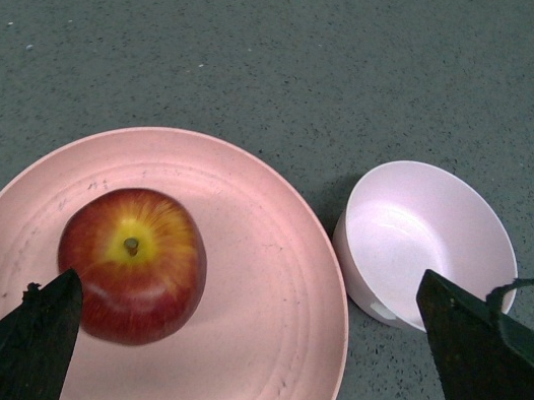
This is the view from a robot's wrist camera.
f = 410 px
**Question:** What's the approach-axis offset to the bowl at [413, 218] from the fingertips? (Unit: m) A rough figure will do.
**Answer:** Approximately 0.19 m.

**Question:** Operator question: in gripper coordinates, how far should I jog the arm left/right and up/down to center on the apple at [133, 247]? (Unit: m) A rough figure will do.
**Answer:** Go 0.04 m left and 0.04 m down.

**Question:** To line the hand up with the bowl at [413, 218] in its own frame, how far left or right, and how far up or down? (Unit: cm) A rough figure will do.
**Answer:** Move the gripper 15 cm right and 9 cm down.

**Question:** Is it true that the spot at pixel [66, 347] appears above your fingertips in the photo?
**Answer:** No.

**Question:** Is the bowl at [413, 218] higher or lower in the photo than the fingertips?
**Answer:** In the photo, the bowl at [413, 218] appears higher than the fingertips.

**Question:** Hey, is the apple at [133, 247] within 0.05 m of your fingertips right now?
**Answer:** No

